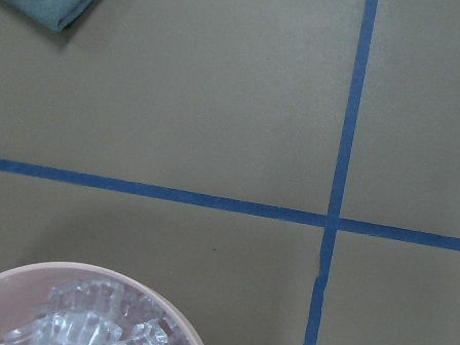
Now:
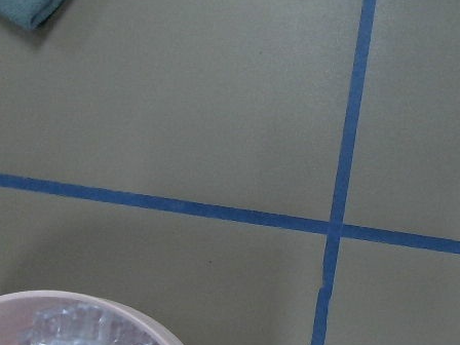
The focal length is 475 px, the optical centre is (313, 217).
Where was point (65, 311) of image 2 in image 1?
[79, 287]
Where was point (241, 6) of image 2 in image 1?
[252, 16]
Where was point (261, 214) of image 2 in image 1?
[263, 206]
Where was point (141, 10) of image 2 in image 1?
[159, 17]
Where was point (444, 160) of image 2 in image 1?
[434, 162]
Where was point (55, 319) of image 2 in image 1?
[70, 295]
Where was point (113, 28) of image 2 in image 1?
[133, 32]
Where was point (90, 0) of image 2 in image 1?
[113, 6]
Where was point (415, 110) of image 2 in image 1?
[409, 115]
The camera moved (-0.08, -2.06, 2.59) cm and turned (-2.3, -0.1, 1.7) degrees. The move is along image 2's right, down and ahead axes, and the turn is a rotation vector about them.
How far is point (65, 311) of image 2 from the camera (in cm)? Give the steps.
In image 1: (79, 287)
Lens distortion: small
Without the rotation = (79, 287) rotated by (2.3, 0.1, -1.7) degrees = (83, 274)
Disparity in y = 274 - 311 = -37 px
Pixels from centre = 274 - 217 = 57 px
Depth = (focal length · move down - pixels from centre · move ahead) / disparity = (475 · (-2.06) - 57 · 2.59) / (-37) = (-978.5 - 147.63) / (-37) = -1126.13 / (-37) = 30.4 cm
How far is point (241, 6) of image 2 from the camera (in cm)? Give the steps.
In image 1: (252, 16)
Lens distortion: small
Without the rotation = (252, 16) rotated by (2.3, 0.1, -1.7) degrees = (245, -5)
Disparity in y = -5 - 6 = -11 px
Pixels from centre = -5 - 217 = -222 px
Depth = (focal length · move down - pixels from centre · move ahead) / disparity = (475 · (-2.06) - (-222) · 2.59) / (-11) = (-978.5 - (-574.98)) / (-11) = -403.52 / (-11) = 36.7 cm
